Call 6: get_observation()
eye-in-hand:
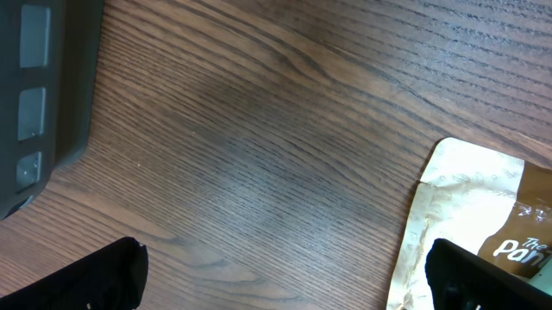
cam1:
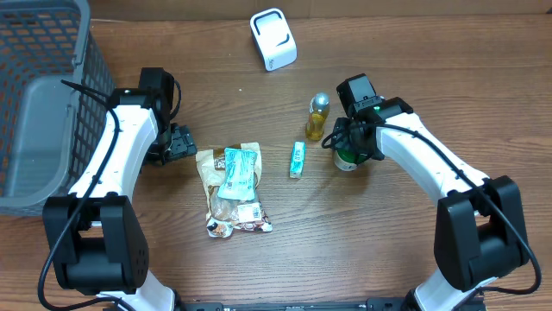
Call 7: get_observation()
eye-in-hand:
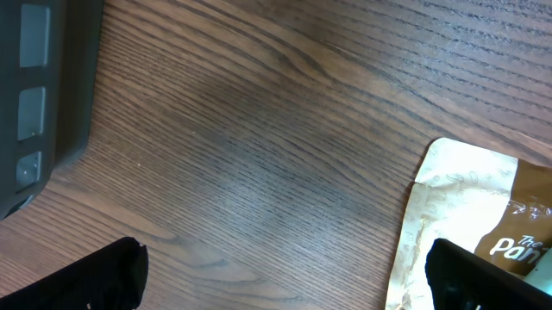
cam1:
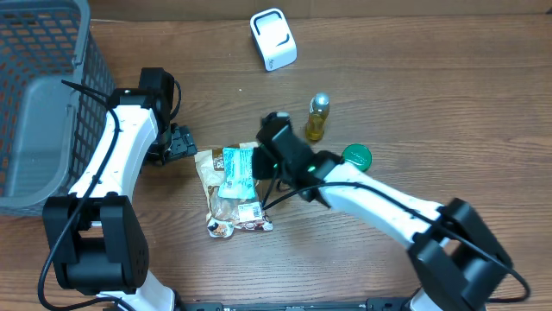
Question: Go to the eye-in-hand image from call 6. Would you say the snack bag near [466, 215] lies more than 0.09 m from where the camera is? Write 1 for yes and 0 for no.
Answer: 1

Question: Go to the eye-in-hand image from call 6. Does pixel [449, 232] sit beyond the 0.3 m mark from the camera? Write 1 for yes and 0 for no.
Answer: 0

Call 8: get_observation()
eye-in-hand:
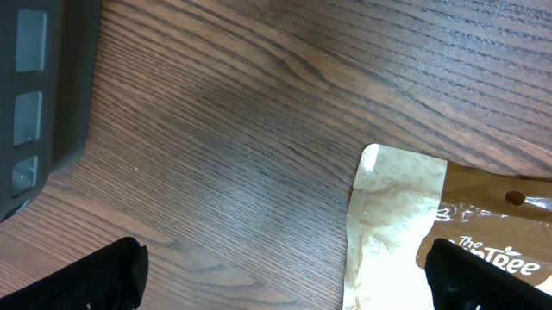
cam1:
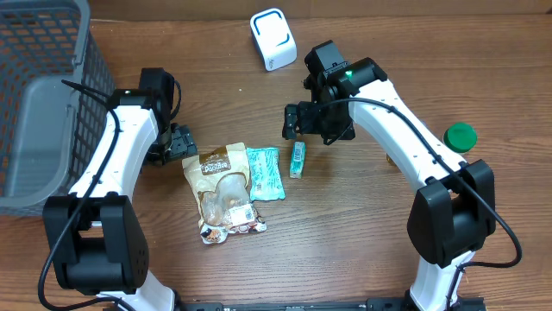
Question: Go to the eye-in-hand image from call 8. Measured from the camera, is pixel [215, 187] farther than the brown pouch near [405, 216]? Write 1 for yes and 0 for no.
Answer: 1

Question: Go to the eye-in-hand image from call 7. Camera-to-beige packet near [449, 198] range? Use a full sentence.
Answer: The range from the camera to the beige packet near [449, 198] is 0.152 m.

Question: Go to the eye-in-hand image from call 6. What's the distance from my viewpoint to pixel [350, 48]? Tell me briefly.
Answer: In camera coordinates, pixel [350, 48] has a depth of 0.142 m.

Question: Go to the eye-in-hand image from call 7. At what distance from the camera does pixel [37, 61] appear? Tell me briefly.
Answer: Pixel [37, 61] lies at roughly 0.127 m from the camera.

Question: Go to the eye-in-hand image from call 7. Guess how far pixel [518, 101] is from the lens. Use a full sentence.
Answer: Relative to the camera, pixel [518, 101] sits at a depth of 0.135 m.

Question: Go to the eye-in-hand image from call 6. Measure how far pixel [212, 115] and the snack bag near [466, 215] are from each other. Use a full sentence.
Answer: The actual distance between pixel [212, 115] and the snack bag near [466, 215] is close to 0.154 m.

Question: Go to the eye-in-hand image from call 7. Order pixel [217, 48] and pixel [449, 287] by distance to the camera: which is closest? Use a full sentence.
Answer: When pixel [217, 48] and pixel [449, 287] are compared by distance to the camera, the closer is pixel [449, 287].

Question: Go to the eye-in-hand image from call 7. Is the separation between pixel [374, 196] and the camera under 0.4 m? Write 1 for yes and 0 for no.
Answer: 1

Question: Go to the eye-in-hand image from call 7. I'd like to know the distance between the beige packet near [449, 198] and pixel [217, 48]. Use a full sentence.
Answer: Pixel [217, 48] lies at a distance from the beige packet near [449, 198] of about 0.152 m.

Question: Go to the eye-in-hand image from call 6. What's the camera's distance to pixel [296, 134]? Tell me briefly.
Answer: The picture puts pixel [296, 134] at a depth of 0.164 m.

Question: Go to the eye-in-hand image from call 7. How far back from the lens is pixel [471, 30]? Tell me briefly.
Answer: The camera is separated from pixel [471, 30] by 0.129 m.

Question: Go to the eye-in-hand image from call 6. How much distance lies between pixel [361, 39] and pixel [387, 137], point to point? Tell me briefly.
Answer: Going straight from pixel [361, 39] to pixel [387, 137] covers 0.053 m.

